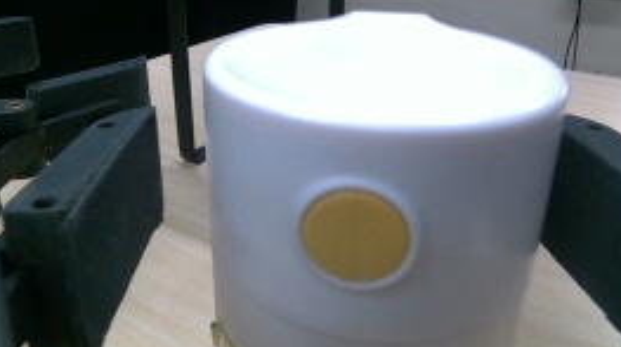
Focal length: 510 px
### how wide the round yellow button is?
~14 mm

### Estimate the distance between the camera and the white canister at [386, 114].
~64 mm

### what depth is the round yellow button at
~67 mm

